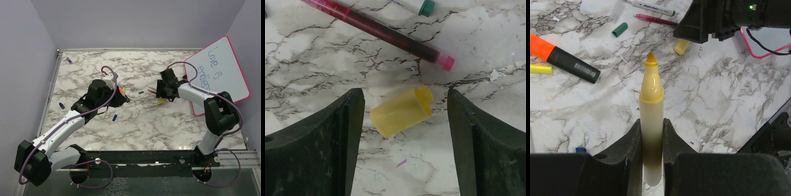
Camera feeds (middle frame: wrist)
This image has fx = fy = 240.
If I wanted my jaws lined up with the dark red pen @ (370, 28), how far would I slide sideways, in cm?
left by 2.2cm
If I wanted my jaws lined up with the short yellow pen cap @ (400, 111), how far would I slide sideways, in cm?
left by 0.3cm
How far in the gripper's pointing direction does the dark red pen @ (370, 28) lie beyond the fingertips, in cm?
3.7cm
